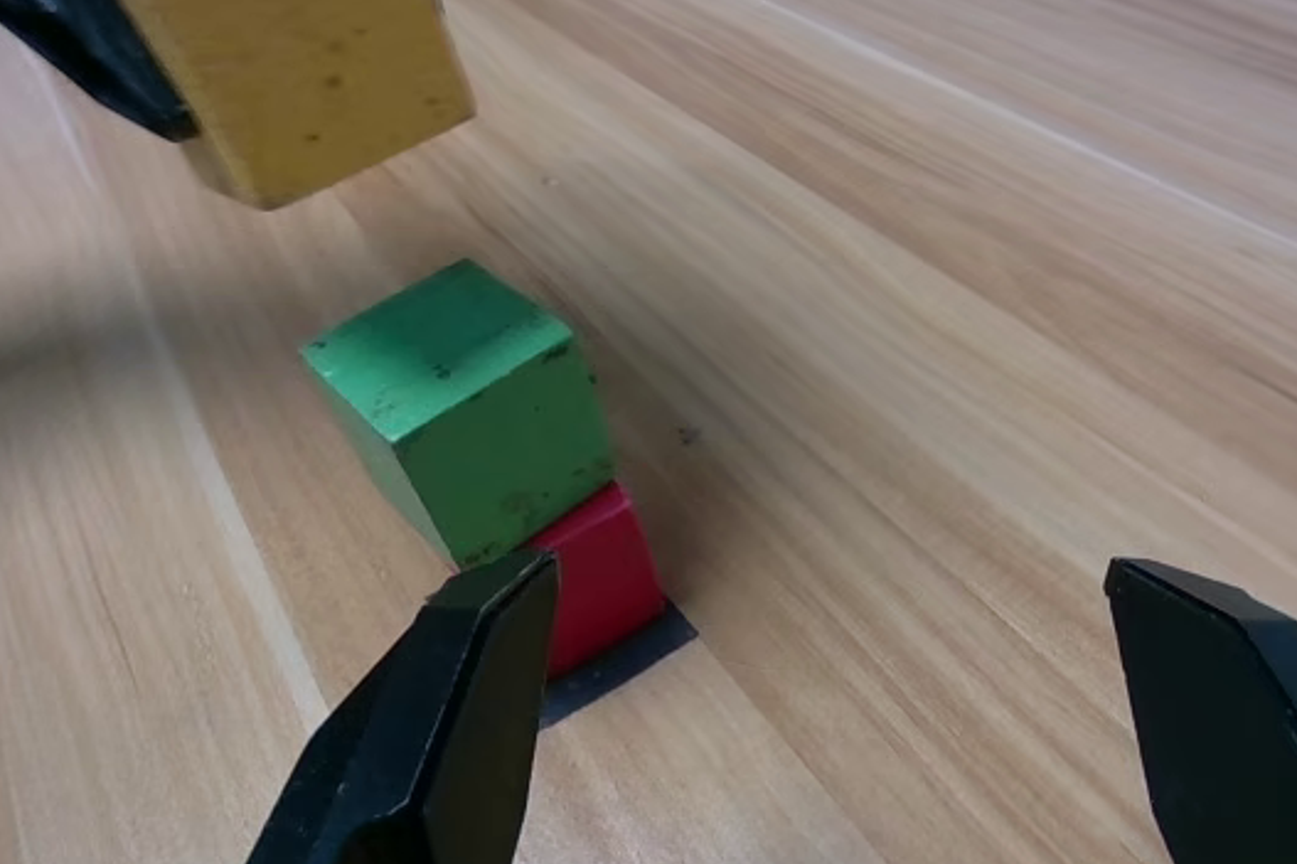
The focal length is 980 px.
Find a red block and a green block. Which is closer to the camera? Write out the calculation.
Red block: at (609, 592), depth ≈ 20.9 cm
Green block: at (461, 387), depth ≈ 17.0 cm
Depths: 17.0 < 20.9
Closer: green block
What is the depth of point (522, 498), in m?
0.19
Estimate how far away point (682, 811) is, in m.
0.19
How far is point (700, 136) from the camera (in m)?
0.37
